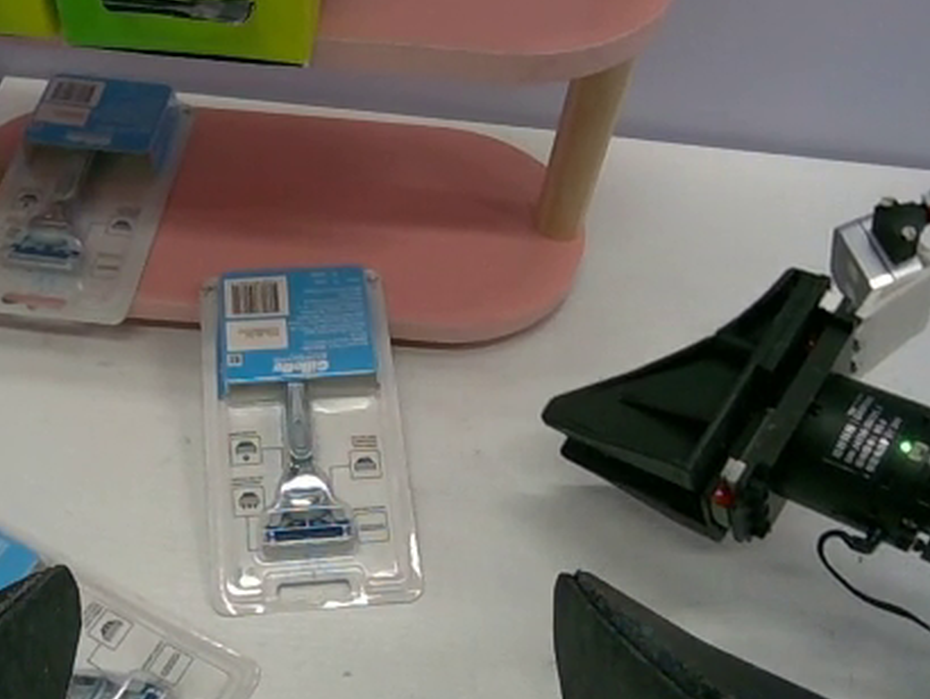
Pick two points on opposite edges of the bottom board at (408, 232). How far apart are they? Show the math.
Physical size ≈ 25.3 cm
Endpoints: (167, 213), (581, 246)
Size in pixels = sqrt((581 - 167)^2 + (246 - 213)^2) = 415 px
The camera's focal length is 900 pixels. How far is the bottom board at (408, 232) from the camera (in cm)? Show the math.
Depth = focal length * physical size / size in pixels = 900 * 25.3 / 415 = 54.9 cm
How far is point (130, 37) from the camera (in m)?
0.356
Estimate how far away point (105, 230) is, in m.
0.524
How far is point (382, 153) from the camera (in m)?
0.579
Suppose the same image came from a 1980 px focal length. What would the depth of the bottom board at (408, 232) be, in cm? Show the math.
Depth = focal length * physical size / size in pixels = 1980 * 25.3 / 415 = 120.7 cm
